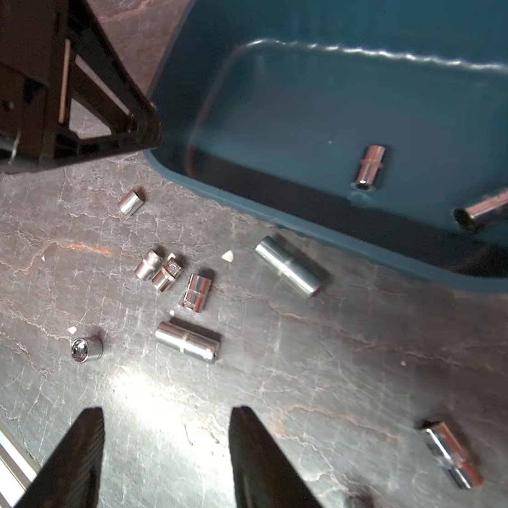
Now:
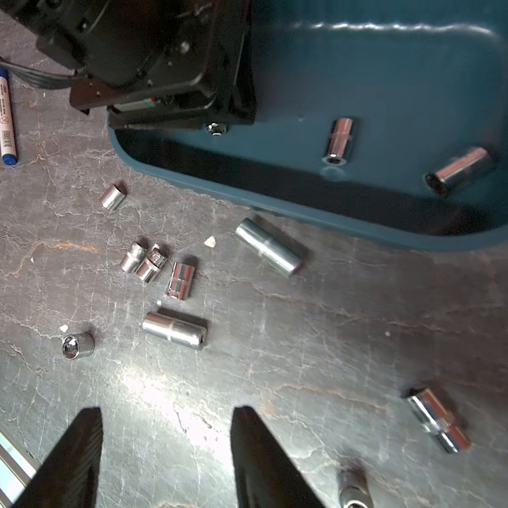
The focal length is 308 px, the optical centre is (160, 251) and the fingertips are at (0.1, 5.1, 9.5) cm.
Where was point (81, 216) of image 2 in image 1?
[97, 218]
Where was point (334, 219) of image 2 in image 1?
[358, 245]
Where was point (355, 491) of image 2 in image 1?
out of view
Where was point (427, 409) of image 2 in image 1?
[441, 443]
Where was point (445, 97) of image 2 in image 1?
[478, 135]
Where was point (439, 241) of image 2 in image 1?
[466, 279]
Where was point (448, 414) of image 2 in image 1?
[462, 449]
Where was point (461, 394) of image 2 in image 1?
[475, 430]
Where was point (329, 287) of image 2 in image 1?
[347, 312]
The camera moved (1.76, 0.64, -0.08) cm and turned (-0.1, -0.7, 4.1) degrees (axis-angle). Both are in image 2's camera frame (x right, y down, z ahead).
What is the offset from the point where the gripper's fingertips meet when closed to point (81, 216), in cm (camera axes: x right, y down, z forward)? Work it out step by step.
In image 1: (97, 218)
Lens distortion: small
Without the rotation = (97, 218) rotated by (0.1, 0.7, -4.1) degrees = (99, 222)
Shift in x = 99 - 81 = 18 px
Pixels from centre = 99 - 160 = -61 px
Depth = (focal length · move right - pixels from centre · move ahead) / shift = (308 · 1.76 - (-61) · (-0.08)) / 18 = (542.08 - 4.88) / 18 = 537.2 / 18 = 29.8 cm
Right of the camera ≈ -7.6 cm
Down from the camera ≈ -3.2 cm
Offset = (right, down, depth) - fingertips = (-7.6, -3.2, 29.8) - (0.1, 5.1, 9.5) = (-7.7, -8.3, 20.3) cm
Between the fingers? no
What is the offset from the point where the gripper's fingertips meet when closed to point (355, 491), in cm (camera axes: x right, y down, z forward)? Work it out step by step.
In image 1: out of view, so can't triangulate
Depth ≈ 16.7 cm
Right of the camera ≈ 10.6 cm
Down from the camera ≈ 12.2 cm
Offset = (right, down, depth) - fingertips = (10.6, 12.2, 16.7) - (0.1, 5.1, 9.5) = (10.5, 7.1, 7.2) cm
Between the fingers? no
